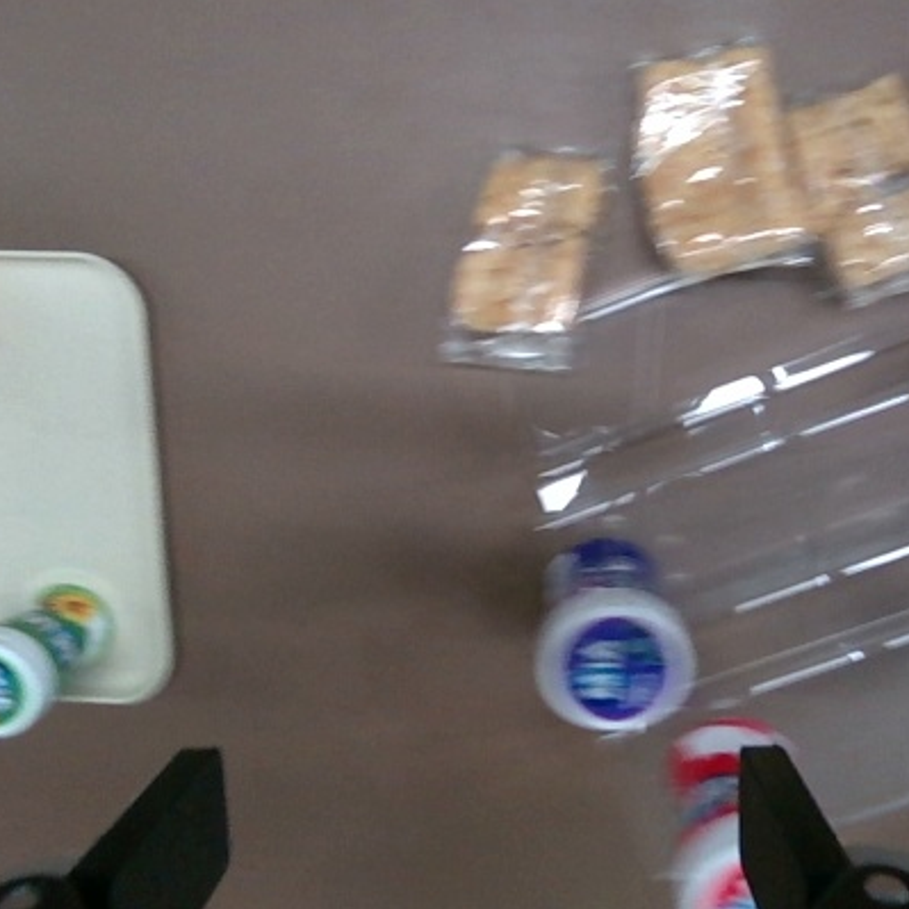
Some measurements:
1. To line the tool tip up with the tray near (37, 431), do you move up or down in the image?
up
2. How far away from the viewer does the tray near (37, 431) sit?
around 0.500 m
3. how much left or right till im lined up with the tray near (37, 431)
0.283 m left
